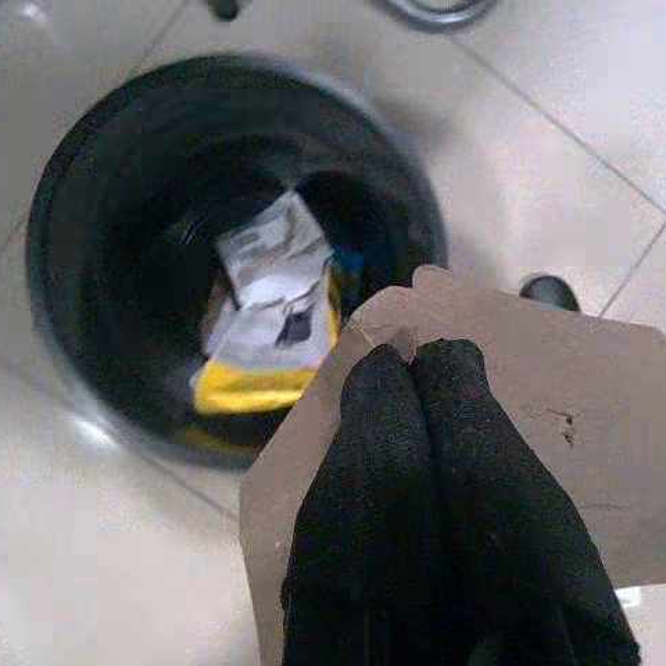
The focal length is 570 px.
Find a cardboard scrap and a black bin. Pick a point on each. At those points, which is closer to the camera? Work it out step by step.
Cardboard scrap: at (627, 444), depth ≈ 12.7 cm
Black bin: at (101, 236), depth ≈ 39.7 cm
Comparison: 12.7 < 39.7
Closer: cardboard scrap
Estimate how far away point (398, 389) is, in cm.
7.9
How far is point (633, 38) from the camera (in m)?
0.631
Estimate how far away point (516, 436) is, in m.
0.071
